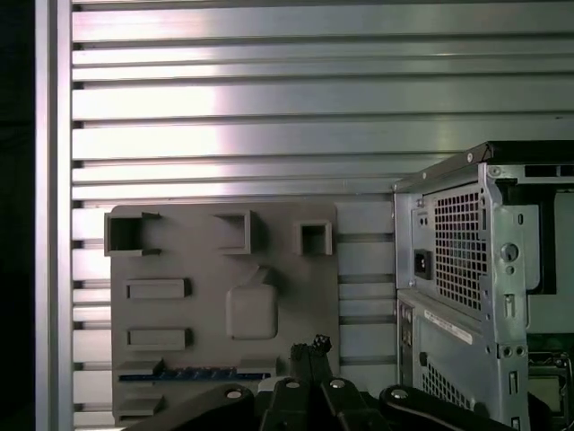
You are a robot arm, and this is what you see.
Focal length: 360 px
**Guess how far pixel (317, 38) is from the lens.**
Approx. 35.5 cm

**How far are pixel (163, 70) and pixel (109, 14) from each other?**
Approx. 8.1 cm

**Guess how far pixel (190, 164) is from the lens.**
Approx. 35.2 cm

**Does pixel (82, 332) sit beyond the 80 cm mark from the camera?**
No

**how far is pixel (317, 38) from pixel (190, 164) in real life**
Approx. 17.9 cm

**What is the depth value of pixel (109, 14)?**
Approx. 35.7 cm

**Work out how far pixel (131, 118) is from pixel (82, 332).**
Approx. 21.7 cm

**what is distance of pixel (163, 70) to the camera**
Approx. 35.5 cm

